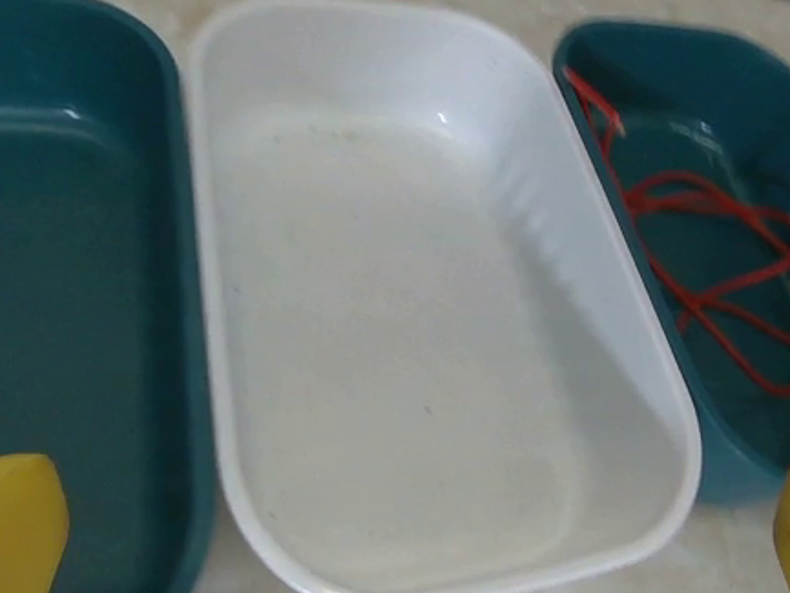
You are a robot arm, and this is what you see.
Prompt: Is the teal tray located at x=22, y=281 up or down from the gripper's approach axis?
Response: It's down in the gripper's frame.

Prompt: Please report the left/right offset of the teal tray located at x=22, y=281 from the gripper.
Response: I'd say 15.2 centimetres to the left.

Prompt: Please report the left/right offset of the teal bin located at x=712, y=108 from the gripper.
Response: I'd say 17.4 centimetres to the right.

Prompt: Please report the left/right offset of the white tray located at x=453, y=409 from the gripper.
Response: I'd say 1.4 centimetres to the right.

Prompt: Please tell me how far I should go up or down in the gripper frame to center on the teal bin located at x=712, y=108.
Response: Go 4.8 centimetres down.

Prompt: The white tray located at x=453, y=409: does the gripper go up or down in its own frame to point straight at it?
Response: Move down.

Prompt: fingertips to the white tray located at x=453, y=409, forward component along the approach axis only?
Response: 16.5 centimetres ahead.

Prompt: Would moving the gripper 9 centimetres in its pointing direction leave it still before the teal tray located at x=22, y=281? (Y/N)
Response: Y

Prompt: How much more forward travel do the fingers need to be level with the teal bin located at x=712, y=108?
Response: The teal bin located at x=712, y=108 is 34.8 centimetres ahead.

